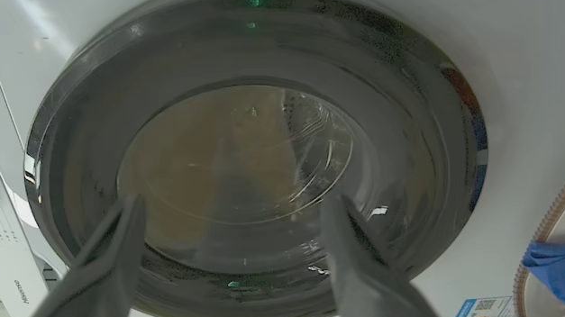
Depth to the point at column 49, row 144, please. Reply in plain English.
Along the camera's viewing axis, the point at column 49, row 144 is 40.1 cm out.
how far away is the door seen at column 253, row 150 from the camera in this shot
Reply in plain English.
In camera coordinates, the door seen at column 253, row 150 has a depth of 53.7 cm.
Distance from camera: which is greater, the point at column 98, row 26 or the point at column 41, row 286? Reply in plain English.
Ranking the point at column 98, row 26 and the point at column 41, row 286 by depth, the farther comes out as the point at column 41, row 286.
